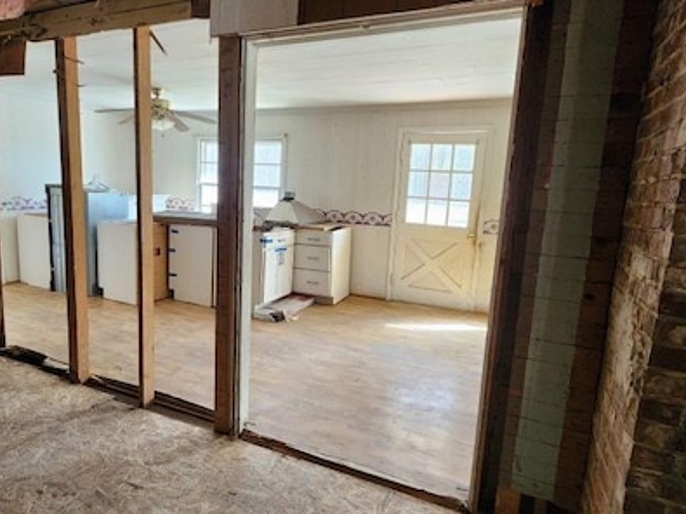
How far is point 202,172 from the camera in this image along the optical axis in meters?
6.25

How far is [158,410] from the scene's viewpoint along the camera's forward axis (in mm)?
2444

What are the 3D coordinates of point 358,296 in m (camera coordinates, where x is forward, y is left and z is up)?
(5.68, -0.16, -0.48)

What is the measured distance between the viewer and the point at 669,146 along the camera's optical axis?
1.22 m

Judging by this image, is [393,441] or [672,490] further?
[393,441]

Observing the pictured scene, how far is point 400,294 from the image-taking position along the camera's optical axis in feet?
18.1

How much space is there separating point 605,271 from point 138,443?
2099 millimetres

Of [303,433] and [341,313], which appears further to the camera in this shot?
[341,313]

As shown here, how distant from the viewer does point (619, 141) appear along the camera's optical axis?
1.55 meters

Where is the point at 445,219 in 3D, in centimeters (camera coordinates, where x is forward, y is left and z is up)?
(529, -112, 42)

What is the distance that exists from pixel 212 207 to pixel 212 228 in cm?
184

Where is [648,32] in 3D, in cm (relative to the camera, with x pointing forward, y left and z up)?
(148, -90, 67)

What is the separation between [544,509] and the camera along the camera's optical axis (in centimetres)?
180

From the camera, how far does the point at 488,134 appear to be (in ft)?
16.1

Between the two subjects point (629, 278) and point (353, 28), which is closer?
point (629, 278)

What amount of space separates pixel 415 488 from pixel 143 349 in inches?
61.1

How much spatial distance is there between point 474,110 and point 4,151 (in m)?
5.33

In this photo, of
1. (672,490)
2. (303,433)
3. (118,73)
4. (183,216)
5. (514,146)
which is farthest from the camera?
(183,216)

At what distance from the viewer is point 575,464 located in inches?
67.9

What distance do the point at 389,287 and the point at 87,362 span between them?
3.58m

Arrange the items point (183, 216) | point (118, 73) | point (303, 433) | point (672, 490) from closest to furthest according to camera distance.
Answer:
point (672, 490) → point (303, 433) → point (118, 73) → point (183, 216)

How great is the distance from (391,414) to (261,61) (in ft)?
8.61

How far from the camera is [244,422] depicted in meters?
2.32
